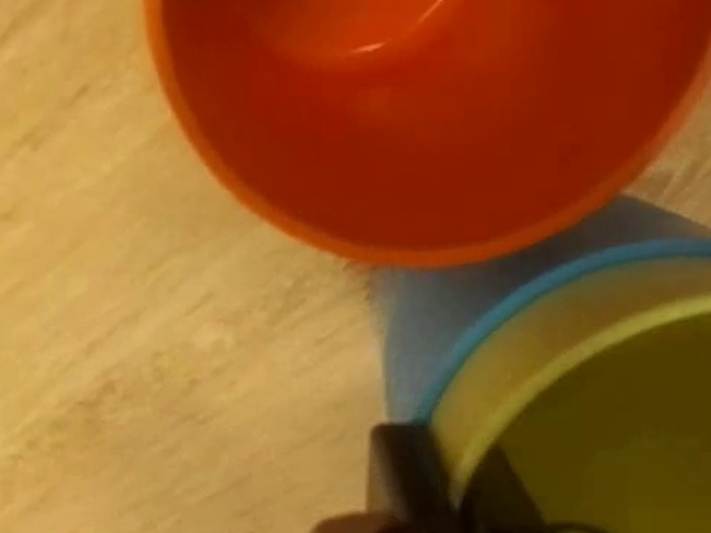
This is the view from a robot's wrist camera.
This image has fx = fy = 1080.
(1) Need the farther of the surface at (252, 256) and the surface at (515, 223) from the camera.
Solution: surface at (252, 256)
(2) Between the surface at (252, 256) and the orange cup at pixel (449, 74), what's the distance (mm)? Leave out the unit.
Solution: 59
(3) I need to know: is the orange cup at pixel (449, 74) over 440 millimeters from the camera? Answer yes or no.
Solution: no
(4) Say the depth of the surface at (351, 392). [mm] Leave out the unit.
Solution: 261
